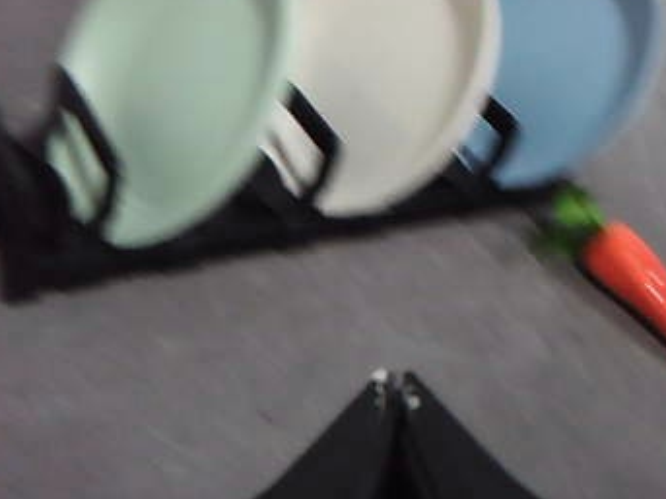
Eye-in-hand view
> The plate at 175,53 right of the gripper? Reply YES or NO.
NO
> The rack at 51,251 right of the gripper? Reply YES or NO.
NO
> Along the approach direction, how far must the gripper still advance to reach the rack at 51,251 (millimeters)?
315 mm
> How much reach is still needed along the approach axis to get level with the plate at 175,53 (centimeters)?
40.3 cm
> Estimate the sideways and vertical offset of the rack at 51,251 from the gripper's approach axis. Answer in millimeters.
left: 180 mm, then down: 104 mm
